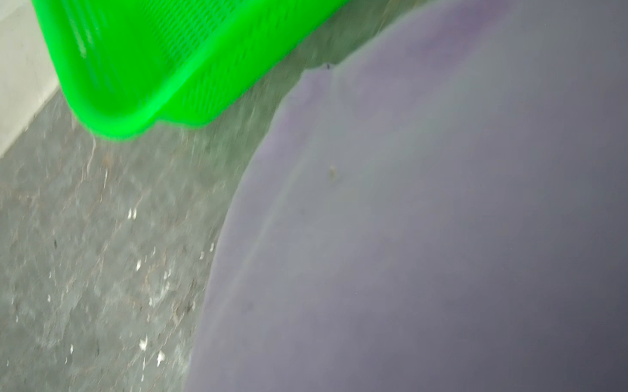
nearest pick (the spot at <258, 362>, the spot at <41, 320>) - The spot at <258, 362>
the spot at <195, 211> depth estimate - 0.265 meters
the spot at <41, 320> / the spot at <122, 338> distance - 0.141 meters
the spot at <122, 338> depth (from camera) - 0.267 meters
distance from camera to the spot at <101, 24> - 0.252 meters
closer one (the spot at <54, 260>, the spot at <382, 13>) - The spot at <382, 13>
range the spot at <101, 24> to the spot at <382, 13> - 0.255 meters
